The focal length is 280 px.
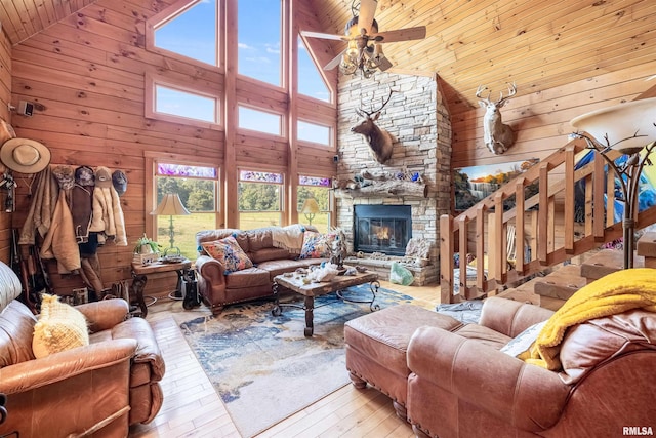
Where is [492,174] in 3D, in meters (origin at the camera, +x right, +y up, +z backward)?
(2.77, 0.74, -4.77)

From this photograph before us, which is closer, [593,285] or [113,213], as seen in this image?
[593,285]

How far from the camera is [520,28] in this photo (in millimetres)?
3912

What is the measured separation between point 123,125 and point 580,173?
17.6 feet

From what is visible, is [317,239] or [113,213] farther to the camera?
[317,239]

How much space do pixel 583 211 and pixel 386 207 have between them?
2925mm

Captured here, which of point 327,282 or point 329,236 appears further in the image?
point 329,236

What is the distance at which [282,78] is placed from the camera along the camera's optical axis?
567 cm

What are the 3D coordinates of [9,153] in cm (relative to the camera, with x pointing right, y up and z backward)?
(-319, 66, -284)

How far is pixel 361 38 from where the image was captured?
2.89 meters

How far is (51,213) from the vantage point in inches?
127

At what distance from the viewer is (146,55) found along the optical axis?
165 inches

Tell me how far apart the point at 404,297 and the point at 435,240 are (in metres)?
1.38

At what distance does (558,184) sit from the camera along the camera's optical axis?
99.3 inches

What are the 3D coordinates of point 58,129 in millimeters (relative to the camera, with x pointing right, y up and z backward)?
(-3387, 1123, -3566)

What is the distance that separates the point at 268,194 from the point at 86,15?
3471 millimetres

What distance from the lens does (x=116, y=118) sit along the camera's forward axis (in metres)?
3.95

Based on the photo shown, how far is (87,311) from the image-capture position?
204cm

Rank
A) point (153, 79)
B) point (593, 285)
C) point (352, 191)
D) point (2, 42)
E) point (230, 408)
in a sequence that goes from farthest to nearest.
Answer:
point (352, 191) > point (153, 79) > point (2, 42) > point (230, 408) > point (593, 285)

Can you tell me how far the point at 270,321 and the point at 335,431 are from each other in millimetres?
1717

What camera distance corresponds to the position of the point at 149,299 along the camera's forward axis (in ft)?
13.2

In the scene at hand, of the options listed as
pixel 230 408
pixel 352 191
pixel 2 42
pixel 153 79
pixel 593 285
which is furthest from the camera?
pixel 352 191

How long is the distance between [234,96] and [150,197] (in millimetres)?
2208
